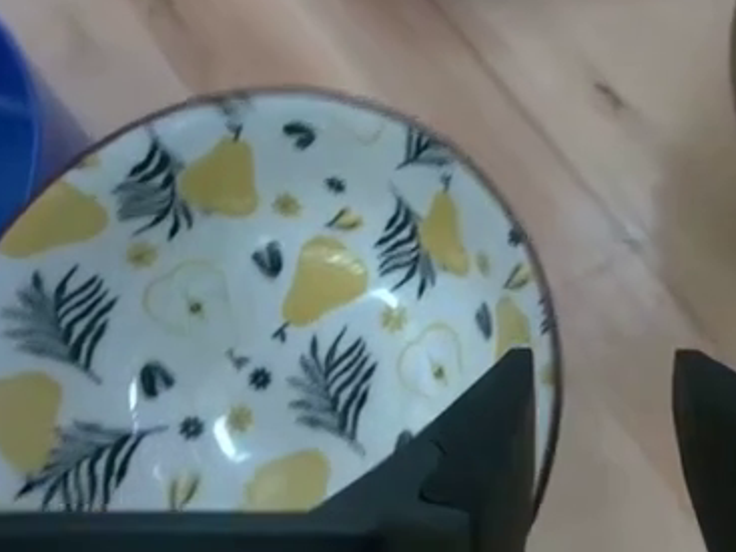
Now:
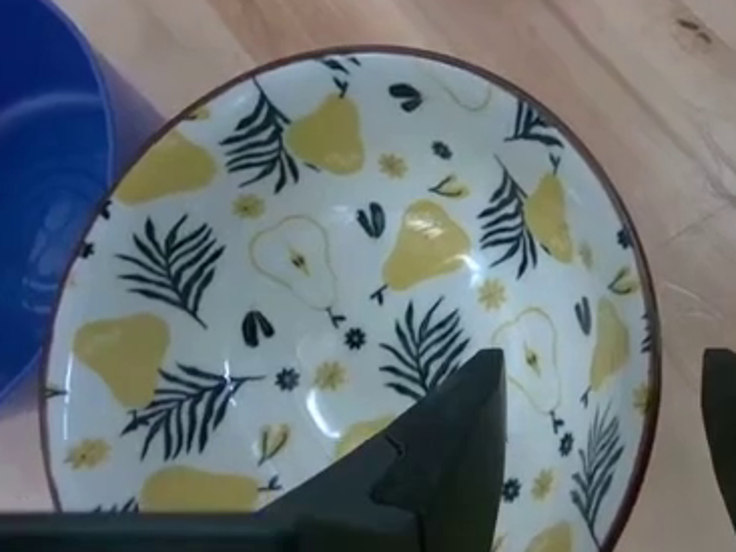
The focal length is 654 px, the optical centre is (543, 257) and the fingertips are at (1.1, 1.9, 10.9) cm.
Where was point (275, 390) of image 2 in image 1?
[180, 439]
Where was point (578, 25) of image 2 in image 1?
[505, 80]
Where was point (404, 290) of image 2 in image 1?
[306, 324]
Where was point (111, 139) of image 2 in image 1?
[35, 154]
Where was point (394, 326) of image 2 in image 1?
[299, 361]
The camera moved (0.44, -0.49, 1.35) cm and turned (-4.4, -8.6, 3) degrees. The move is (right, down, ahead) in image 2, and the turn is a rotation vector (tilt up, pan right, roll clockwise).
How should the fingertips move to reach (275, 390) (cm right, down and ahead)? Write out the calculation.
Same point in image 1: (180, 439)
Lens distortion: small
Corrected for the turn = (180, 439) rotated by (4.4, 8.6, -3) degrees = (312, 390)
Shift in x = 312 - 275 = 37 px
Pixels from centre = 312 - 543 = -231 px
Depth = (focal length × move right - pixels from centre × move ahead) / shift = (654 × 0.44 - (-231) × 1.35) / 37 = (287.76 - (-311.85)) / 37 = 599.61 / 37 = 16.2 cm
Right of the camera = (x - centre x) × depth / focal length = (275 - 543) × 16.2 / 654 = -6.6 cm
Down from the camera = (y - centre y) × depth / focal length = (390 - 257) × 16.2 / 654 = 3.3 cm
From the fingertips = (right, down, depth) - fingertips = (-6.6, 3.3, 16.2) - (1.1, 1.9, 10.9) = (-7.7, 1.4, 5.3) cm
Between the fingers? no
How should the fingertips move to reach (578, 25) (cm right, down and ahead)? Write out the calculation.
Same point in image 1: (505, 80)
Lens distortion: small, but there's too little parallax to triangulate reliably
Depth ≈ 17.6 cm
Right of the camera = (x - centre x) × depth / focal length = (578 - 543) × 17.6 / 654 = 0.9 cm
Down from the camera = (y - centre y) × depth / focal length = (25 - 257) × 17.6 / 654 = -6.2 cm
From the fingertips = (right, down, depth) - fingertips = (0.9, -6.2, 17.6) - (1.1, 1.9, 10.9) = (-0.2, -8.1, 6.7) cm
Between the fingers? no
